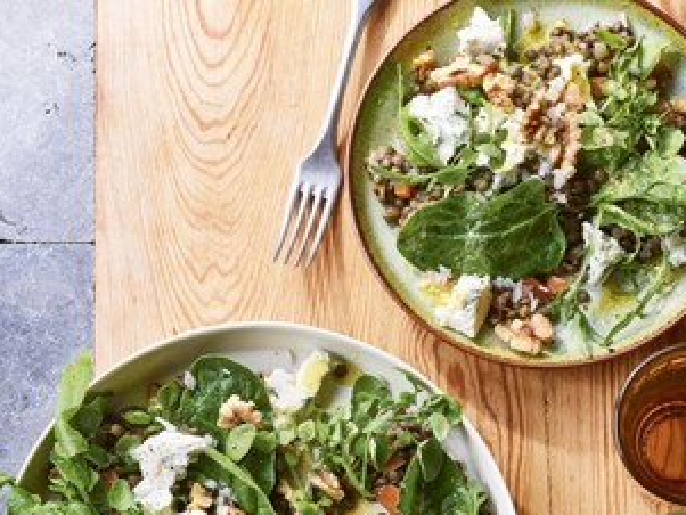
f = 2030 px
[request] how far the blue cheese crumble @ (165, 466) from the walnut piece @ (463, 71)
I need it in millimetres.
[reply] 238
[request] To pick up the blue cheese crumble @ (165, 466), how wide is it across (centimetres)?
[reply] 2.6
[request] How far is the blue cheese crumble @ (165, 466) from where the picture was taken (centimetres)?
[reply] 97.8
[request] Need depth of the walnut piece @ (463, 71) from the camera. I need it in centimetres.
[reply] 98.0
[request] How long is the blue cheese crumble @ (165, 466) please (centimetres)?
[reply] 4.0
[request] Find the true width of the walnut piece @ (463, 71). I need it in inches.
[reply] 0.6
